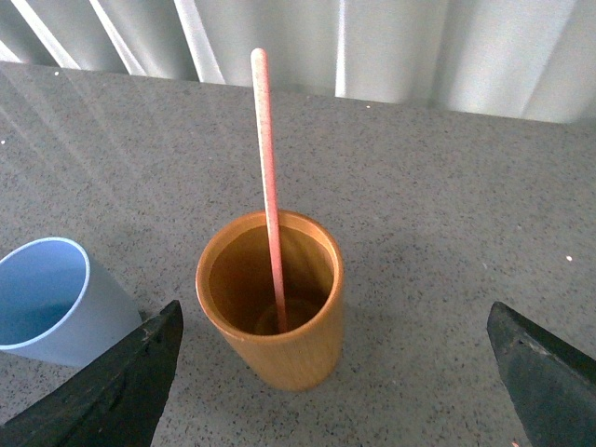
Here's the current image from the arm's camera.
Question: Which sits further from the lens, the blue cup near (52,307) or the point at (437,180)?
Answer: The point at (437,180) is the farther one.

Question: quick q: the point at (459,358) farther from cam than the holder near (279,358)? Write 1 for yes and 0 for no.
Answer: 1

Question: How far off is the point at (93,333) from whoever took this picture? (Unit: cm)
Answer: 25.3 centimeters from the camera.

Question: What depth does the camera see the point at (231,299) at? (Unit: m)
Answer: 0.244 meters, roughly.

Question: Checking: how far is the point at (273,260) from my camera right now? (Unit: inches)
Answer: The point at (273,260) sits about 9.1 inches away.

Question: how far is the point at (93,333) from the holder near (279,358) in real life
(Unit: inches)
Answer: 5.5 inches or so.

